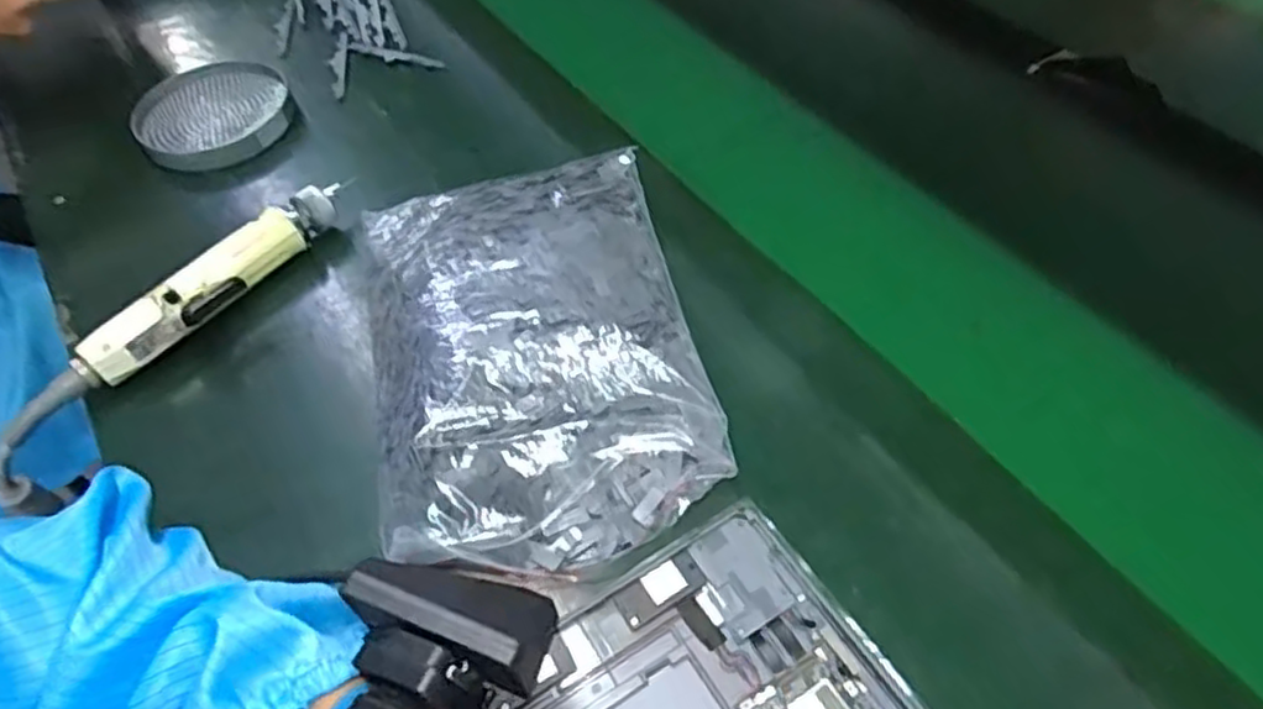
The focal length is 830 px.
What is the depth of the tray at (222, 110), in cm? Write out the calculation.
Edges: (133, 138), (289, 87)
Physical size ≈ 12.9 cm
Size in pixels = √((289 - 133)² + (138 - 87)²) = 164 px
Distance from the camera = focal length × physical size / size in pixels = 830 × 12.9 / 164 = 65.3 cm
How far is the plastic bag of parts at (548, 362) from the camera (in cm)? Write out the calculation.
Edges: (570, 162), (570, 582)
Physical size ≈ 24.4 cm
Size in pixels = 582 - 162 = 420 px
Distance from the camera = focal length × physical size / size in pixels = 830 × 24.4 / 420 = 48.2 cm
